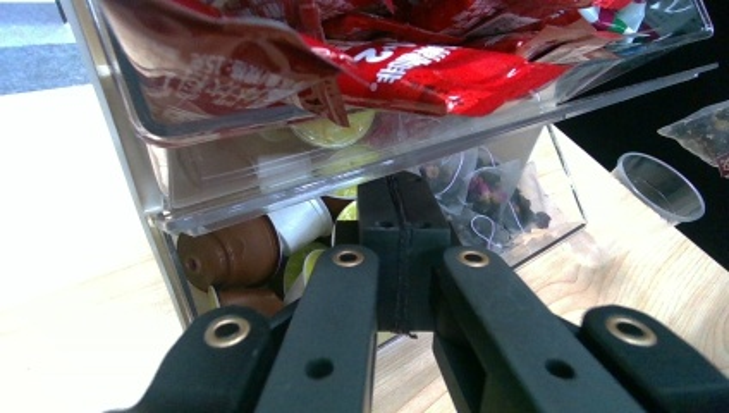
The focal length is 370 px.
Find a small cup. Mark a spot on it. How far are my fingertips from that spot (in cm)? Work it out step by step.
Where the fingertips would meet: pixel (397, 213), depth ~ 11.2 cm
Small cup: pixel (301, 221), depth ~ 19.9 cm
Forward = object depth - fingertip depth = 19.9 - 11.2 = 8.7 cm
Right of the fingertips ~ -4.3 cm
Down from the fingertips ~ 0.6 cm
Distance = sqrt(forward**2 + right**2 + down**2) = sqrt(8.7**2 + (-4.3)**2 + 0.6**2) = 9.7 cm
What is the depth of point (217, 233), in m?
0.176
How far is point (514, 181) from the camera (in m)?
0.281
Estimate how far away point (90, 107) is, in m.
0.327
